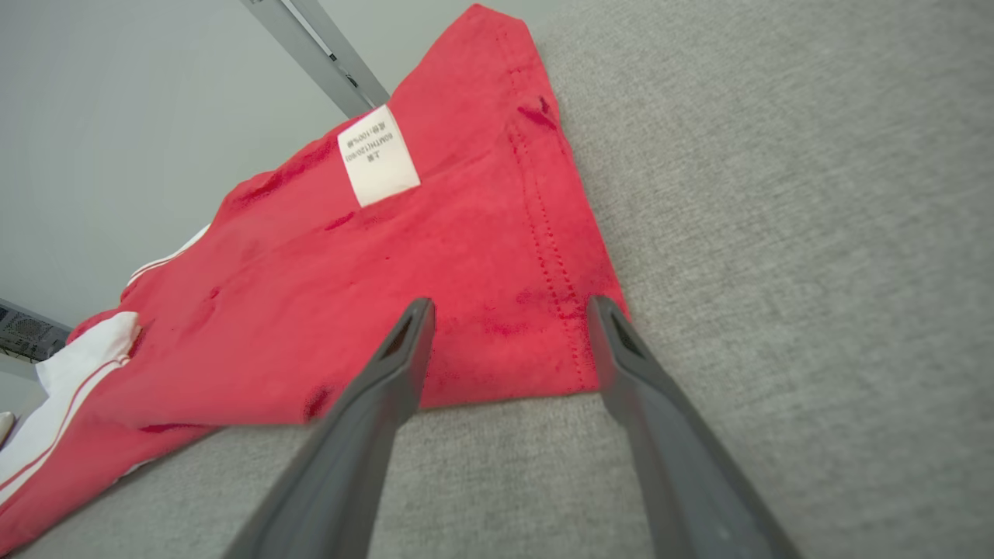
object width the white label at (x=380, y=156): 3 cm.
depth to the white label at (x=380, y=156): 16 cm.
